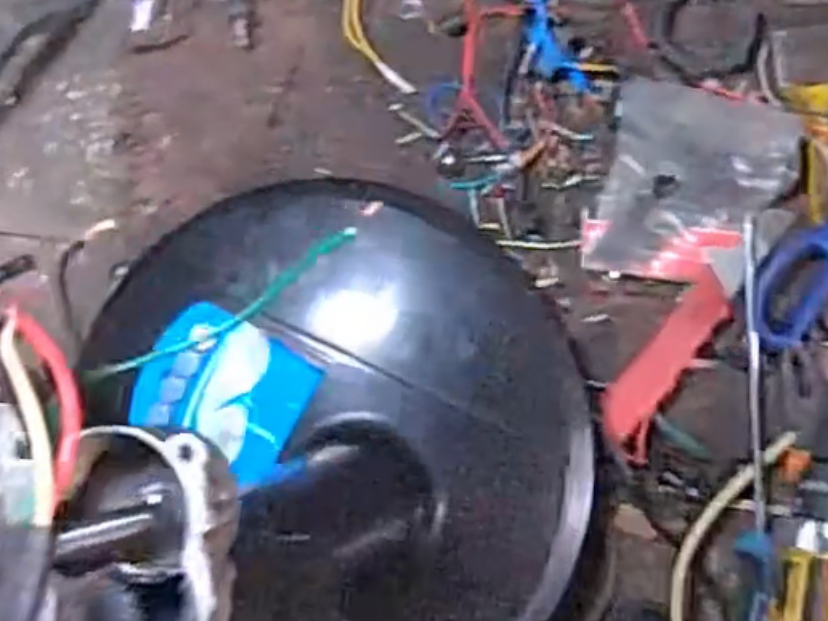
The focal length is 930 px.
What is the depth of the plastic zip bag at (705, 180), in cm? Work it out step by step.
Edge pixels: (706, 89), (660, 281)
Actual span ≈ 12.0 cm
Apparent span = √((706 - 660)² + (281 - 89)²) = 197 px
Depth = focal length · actual span / apparent span = 930 · 12.0 / 197 = 56.6 cm
